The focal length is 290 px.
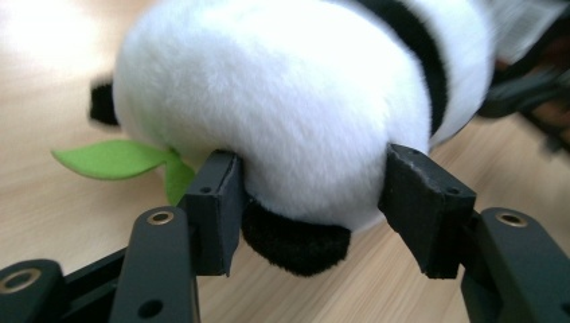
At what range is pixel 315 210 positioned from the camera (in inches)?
4.34

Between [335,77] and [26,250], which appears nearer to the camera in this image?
[335,77]

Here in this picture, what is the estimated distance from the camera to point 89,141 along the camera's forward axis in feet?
0.57

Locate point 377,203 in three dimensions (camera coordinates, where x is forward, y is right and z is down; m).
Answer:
(0.100, 0.031, 0.014)

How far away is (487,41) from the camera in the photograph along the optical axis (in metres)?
0.13

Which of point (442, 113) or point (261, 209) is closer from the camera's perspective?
point (261, 209)

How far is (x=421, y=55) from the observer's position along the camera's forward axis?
11.9 cm

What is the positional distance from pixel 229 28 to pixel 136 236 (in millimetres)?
79

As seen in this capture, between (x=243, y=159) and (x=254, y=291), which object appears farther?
(x=254, y=291)

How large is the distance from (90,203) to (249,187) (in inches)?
4.27

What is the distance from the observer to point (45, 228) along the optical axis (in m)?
0.14

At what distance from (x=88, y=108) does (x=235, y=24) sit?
0.14 metres

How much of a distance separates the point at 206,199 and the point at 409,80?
90 millimetres

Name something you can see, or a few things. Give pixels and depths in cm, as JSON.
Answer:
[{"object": "panda", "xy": [289, 101], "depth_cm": 10.0}, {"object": "green felt leaf", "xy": [110, 158], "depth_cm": 10.3}]

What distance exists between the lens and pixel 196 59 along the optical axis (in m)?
0.11

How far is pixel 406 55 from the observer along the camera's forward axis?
115 millimetres

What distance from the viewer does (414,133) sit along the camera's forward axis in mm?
115

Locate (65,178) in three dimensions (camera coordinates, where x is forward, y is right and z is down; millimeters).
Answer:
(158, -120, 9)
